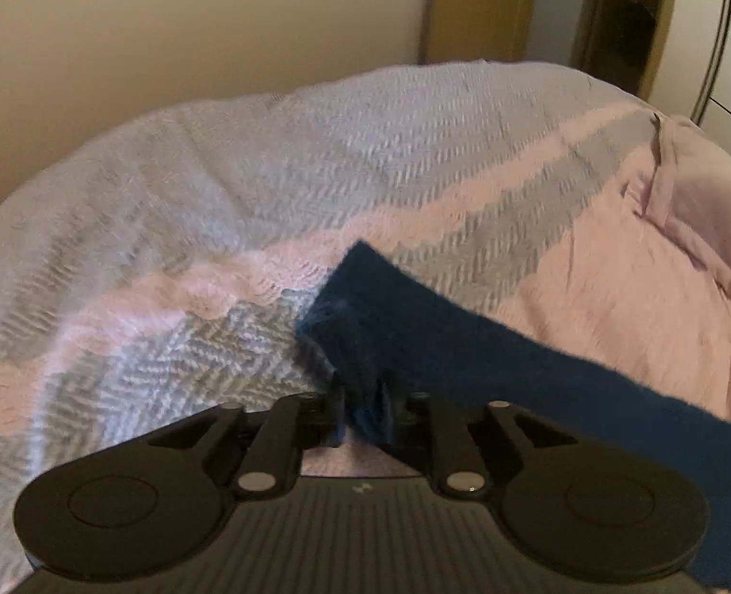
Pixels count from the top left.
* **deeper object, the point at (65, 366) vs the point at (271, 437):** the point at (65, 366)
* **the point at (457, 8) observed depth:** 41.5 inches
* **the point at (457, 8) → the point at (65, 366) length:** 62.4 inches
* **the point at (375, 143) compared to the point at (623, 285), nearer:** the point at (623, 285)
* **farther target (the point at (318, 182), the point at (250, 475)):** the point at (318, 182)
